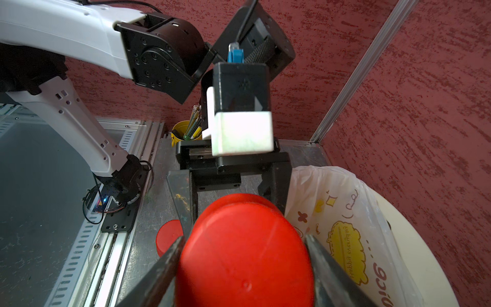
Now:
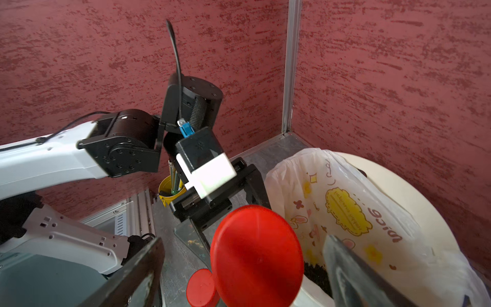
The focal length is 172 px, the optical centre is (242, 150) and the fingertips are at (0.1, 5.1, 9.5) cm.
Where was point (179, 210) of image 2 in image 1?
[183, 155]
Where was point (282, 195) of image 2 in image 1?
[293, 199]
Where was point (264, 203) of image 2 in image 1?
[279, 205]
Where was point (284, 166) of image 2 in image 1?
[309, 171]
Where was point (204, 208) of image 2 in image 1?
[210, 169]
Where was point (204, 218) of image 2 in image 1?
[206, 180]
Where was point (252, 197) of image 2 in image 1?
[267, 189]
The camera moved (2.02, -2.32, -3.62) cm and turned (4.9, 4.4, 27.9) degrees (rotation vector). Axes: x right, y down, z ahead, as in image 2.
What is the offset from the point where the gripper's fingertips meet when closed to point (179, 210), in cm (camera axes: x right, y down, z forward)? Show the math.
Match in image 1: (183, 155)
Lens distortion: small, but non-square pixels can throw off triangulation
Depth ≈ 19.5 cm
Right of the camera ≈ -7.2 cm
Down from the camera ≈ 6.3 cm
From the fingertips = (right, down, depth) − fingertips = (-7.2, 6.3, 19.5) − (0.1, 5.1, 9.5) = (-7.3, 1.2, 10.0) cm
Between the fingers? no
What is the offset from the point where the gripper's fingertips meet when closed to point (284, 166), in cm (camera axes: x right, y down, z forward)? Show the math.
Match in image 1: (309, 171)
Lens distortion: small
Without the rotation = (309, 171) rotated by (-4.9, -4.4, -27.9) degrees = (300, 155)
Disparity in x = 300 − 284 = 16 px
Pixels from centre = 300 − 242 = 58 px
Depth = (focal length × move right − pixels from centre × move ahead) / disparity = (172 × 2.02 − 58 × (-3.62)) / 16 = (347.44 − (-209.96)) / 16 = 557.4 / 16 = 34.8 cm
Right of the camera ≈ 8.4 cm
Down from the camera ≈ 3.0 cm
From the fingertips = (right, down, depth) − fingertips = (8.4, 3.0, 34.8) − (0.1, 5.1, 9.5) = (8.3, -2.1, 25.3) cm
Between the fingers? no
